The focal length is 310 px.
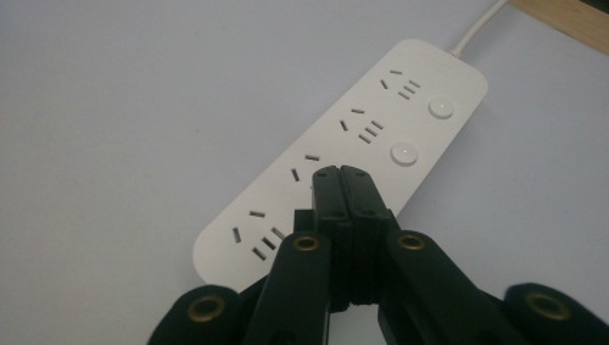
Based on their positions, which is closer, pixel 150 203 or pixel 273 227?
pixel 273 227

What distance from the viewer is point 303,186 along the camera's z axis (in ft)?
0.518

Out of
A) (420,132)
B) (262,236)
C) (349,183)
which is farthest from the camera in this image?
(420,132)

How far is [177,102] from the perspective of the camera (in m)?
0.219

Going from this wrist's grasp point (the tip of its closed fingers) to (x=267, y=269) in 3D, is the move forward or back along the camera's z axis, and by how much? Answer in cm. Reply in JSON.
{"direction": "forward", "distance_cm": 2.6}

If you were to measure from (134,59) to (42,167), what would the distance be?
0.099m

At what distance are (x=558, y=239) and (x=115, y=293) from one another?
0.826 ft

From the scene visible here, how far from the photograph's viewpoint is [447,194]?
0.640 ft

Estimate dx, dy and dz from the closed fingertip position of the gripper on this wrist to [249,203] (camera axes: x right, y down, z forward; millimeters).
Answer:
(-36, 9, 40)

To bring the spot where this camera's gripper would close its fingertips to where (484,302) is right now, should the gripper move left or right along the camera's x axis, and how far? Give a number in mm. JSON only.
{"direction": "right", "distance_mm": 22}

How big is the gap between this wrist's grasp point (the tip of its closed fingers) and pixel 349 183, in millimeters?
20

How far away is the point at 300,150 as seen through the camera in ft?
0.550

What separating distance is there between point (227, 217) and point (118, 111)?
0.128 m

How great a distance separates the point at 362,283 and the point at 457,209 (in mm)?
138

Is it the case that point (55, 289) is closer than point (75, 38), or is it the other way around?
point (55, 289)

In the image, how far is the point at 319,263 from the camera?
6.4 cm

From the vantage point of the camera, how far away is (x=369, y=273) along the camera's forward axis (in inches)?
3.07

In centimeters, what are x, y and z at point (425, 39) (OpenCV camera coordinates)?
(10.1, -11.0, 25.7)

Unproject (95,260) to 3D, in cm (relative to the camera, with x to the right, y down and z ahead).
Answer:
(-11.3, 4.8, 16.8)

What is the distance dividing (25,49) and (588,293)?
0.407m

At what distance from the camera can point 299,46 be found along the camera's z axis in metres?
0.248

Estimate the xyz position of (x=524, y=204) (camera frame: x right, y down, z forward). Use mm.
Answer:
(138, 20, 194)

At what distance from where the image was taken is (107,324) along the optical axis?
15.4cm

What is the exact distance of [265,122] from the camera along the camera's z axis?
21.4 cm

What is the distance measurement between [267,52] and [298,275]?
21.8cm

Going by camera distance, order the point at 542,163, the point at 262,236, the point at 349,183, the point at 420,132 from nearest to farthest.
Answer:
the point at 349,183 < the point at 262,236 < the point at 420,132 < the point at 542,163
